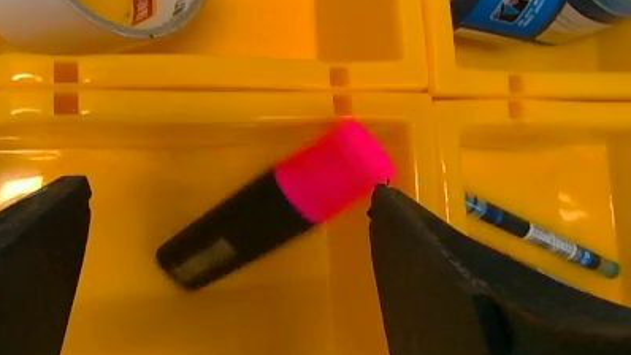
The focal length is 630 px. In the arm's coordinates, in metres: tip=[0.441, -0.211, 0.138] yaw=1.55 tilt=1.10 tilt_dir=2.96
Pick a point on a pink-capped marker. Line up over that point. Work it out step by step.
Pink-capped marker: at (235, 241)
Where the gripper would land: (151, 217)
Offset right in the image ≈ 0.022 m
Offset up in the image ≈ -0.010 m
Image right, in the arm's axes = (cos(yaw), sin(yaw)) = (cos(1.55), sin(1.55)) = (0.021, 1.000)
Image up, in the arm's axes = (-sin(yaw), cos(yaw)) = (-1.000, 0.021)
Move = offset right · image right + offset up · image up = 0.022 · (0.021, 1.000) + (-0.010) · (-1.000, 0.021) = (0.010, 0.022) m
Target = tip + move = (0.441, -0.211) + (0.010, 0.022) = (0.451, -0.189) m
Length of the move = √(0.010² + 0.022²) = 0.024 m
Lined up already (within 0.02 m)? 0.024 ≥ 0.02, so no
